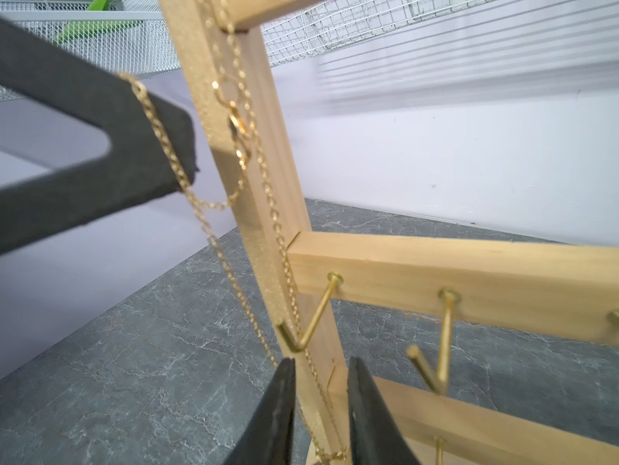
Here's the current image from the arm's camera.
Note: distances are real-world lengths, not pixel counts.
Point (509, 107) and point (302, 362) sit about 38.3 cm from each other.
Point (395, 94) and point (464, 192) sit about 17.9 cm from each other.
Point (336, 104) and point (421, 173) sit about 19.7 cm from each other.
